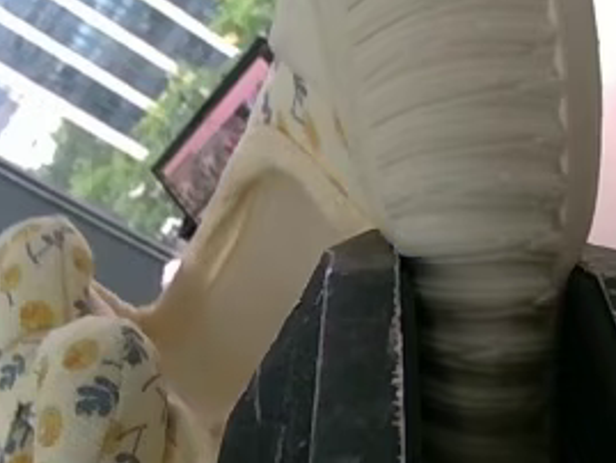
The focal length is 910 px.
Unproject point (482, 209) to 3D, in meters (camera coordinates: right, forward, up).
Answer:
(0.016, 0.080, 0.002)

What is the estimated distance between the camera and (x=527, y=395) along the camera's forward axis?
8.2 centimetres

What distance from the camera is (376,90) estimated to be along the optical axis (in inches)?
3.33

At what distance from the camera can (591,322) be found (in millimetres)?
74

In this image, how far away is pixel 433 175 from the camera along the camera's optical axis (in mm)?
81

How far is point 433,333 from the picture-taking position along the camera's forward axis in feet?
0.27

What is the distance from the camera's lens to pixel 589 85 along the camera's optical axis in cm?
8.0

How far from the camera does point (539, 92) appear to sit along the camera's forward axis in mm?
79

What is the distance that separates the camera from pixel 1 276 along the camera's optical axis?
0.25 meters

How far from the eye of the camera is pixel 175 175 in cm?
104.5
